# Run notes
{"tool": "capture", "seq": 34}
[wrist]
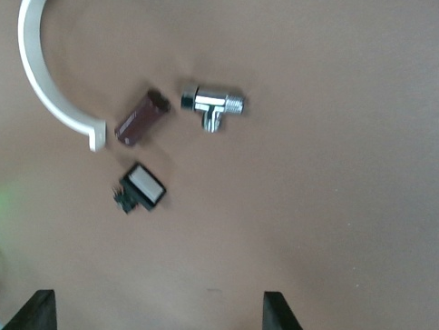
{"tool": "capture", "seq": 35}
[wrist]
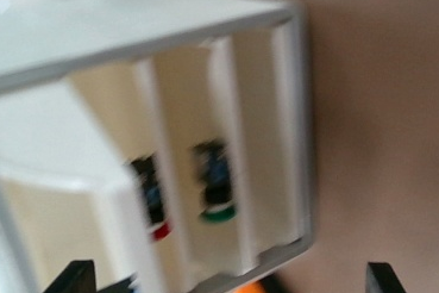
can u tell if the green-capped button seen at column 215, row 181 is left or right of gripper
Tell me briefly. I'd say left.
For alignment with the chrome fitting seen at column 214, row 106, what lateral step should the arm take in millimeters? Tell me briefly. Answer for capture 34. Estimate: 40 millimeters to the right.
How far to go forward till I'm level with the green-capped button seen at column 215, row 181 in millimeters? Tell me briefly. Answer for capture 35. About 285 millimeters along the axis.
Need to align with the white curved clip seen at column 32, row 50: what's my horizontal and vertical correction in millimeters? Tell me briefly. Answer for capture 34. 146 millimeters to the left and 176 millimeters up.
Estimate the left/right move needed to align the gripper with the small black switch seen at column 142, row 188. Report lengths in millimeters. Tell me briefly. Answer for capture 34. 33 millimeters to the left, more or less.
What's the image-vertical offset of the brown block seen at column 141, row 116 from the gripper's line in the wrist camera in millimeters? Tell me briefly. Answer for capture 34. Offset is 105 millimeters up.
